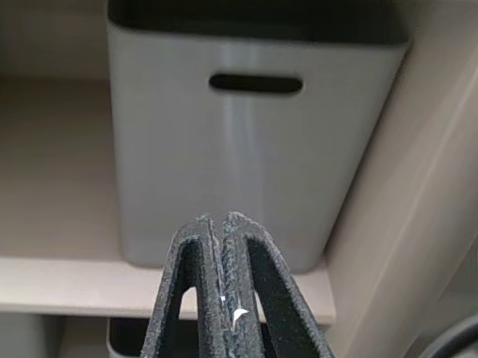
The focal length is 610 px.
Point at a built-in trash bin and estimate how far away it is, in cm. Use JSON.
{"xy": [252, 68], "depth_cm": 49.8}
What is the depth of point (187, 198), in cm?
61.9
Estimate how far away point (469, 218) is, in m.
0.482
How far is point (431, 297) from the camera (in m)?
0.558
